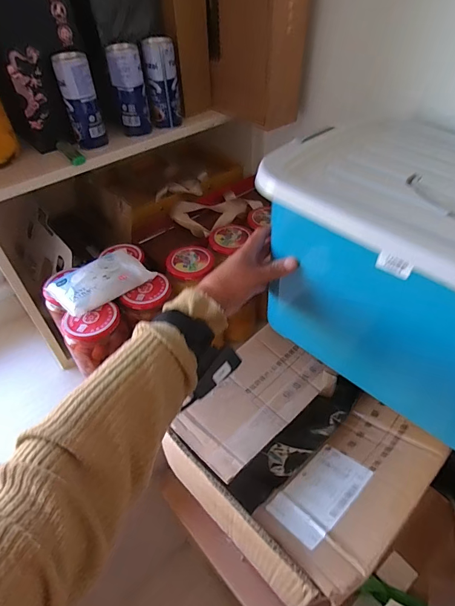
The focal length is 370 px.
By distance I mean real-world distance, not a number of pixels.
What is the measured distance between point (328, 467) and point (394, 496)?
8.4cm

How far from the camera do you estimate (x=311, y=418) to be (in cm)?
59.6

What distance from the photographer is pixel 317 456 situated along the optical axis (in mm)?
512

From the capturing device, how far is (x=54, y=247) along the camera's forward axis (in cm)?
70.5

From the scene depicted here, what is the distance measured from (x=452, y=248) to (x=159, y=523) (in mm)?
1333

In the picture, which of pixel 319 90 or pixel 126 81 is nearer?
pixel 126 81

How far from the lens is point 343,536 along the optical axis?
0.418m

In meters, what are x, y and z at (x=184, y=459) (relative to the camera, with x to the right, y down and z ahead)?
(-0.056, 0.206, 0.483)

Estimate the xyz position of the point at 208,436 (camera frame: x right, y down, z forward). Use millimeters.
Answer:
(-25, 175, 484)

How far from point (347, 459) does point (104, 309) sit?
40.9cm

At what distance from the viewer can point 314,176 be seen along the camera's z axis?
40.1cm

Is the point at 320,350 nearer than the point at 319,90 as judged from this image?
Yes

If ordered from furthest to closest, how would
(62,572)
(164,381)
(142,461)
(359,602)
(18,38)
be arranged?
(359,602)
(18,38)
(164,381)
(142,461)
(62,572)

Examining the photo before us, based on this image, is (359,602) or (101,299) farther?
(359,602)

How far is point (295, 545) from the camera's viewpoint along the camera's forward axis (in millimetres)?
418

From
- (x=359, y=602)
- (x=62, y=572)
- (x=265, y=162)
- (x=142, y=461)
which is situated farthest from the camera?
(x=359, y=602)

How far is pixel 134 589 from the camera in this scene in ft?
3.987

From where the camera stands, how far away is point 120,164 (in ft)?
2.948

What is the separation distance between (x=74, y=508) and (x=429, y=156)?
51.3 cm

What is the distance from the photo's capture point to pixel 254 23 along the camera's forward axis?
56.7 centimetres

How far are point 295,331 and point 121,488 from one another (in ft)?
1.170

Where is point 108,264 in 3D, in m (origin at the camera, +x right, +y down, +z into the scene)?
(-0.192, -0.062, 0.596)

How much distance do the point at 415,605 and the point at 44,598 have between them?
2.198 feet
